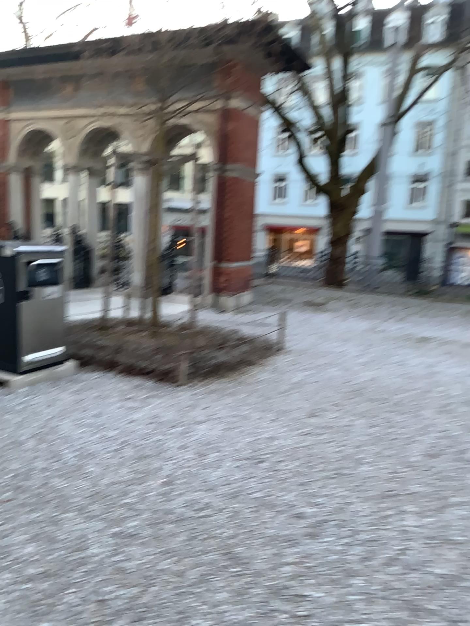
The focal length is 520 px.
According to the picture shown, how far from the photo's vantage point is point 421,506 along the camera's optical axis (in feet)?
10.2

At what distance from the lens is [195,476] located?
10.9ft

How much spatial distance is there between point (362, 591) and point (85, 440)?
7.39 ft

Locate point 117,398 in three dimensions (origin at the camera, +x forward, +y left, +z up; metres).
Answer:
(4.83, 1.08, -0.86)

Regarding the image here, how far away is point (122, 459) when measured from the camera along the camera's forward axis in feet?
11.5

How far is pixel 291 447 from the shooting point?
388 centimetres

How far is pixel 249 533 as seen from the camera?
271 cm

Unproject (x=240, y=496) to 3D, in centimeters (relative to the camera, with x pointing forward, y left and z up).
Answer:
(310, -3, -114)

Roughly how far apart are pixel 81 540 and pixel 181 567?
0.54 metres

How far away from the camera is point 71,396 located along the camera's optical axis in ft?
15.7

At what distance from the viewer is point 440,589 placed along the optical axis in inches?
92.2

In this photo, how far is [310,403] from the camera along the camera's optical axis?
4922mm

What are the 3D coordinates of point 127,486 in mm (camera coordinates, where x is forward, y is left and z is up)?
(3145, 647, -1095)

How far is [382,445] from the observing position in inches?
157

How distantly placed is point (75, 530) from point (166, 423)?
1642mm

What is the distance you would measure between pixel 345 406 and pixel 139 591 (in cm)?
301
